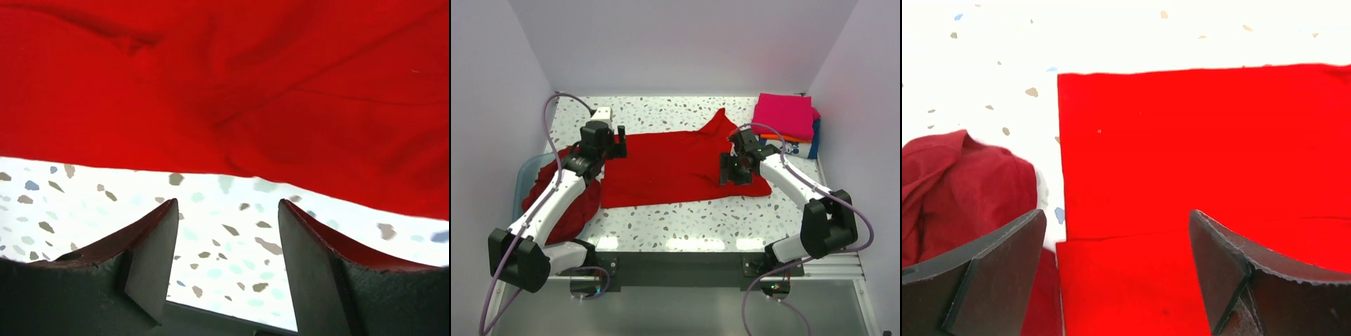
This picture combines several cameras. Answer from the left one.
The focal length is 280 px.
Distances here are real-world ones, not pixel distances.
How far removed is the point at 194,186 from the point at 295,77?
12.1 centimetres

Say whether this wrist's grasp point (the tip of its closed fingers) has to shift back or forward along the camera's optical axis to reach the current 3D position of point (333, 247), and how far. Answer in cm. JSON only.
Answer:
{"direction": "back", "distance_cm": 6.7}

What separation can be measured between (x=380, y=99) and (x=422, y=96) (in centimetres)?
2.3

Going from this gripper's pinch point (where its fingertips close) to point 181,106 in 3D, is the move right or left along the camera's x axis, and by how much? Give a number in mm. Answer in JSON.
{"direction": "left", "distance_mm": 34}

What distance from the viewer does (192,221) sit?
0.260 meters

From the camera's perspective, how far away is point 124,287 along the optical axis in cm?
7.3

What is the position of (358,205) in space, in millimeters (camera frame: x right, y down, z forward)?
(101, 26, 215)

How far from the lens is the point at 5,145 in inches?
10.09

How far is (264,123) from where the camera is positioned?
7.62 inches

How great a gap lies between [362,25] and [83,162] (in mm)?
240

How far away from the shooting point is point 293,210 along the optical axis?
0.122 meters

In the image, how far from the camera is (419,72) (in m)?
0.158

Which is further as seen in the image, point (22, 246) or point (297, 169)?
point (22, 246)

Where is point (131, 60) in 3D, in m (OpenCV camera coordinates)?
(-0.069, -0.078, 0.191)

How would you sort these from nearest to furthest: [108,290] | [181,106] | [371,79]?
[108,290] → [371,79] → [181,106]

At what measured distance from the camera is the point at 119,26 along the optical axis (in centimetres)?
18.2

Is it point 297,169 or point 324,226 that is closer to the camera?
point 324,226

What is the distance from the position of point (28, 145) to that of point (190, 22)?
19.1cm

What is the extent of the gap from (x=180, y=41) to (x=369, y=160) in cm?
14.9

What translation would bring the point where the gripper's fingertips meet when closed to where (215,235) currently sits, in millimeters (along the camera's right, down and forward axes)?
(-12, 41, 113)

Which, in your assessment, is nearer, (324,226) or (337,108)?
(324,226)

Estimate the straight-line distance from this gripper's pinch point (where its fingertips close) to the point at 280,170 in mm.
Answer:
74

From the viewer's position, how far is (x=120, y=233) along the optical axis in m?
0.096

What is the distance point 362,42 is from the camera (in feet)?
0.515

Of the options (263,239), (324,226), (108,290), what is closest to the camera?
(108,290)

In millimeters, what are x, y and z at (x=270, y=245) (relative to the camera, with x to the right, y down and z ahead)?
(37, 67, 254)

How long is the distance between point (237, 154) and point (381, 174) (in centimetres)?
10.2
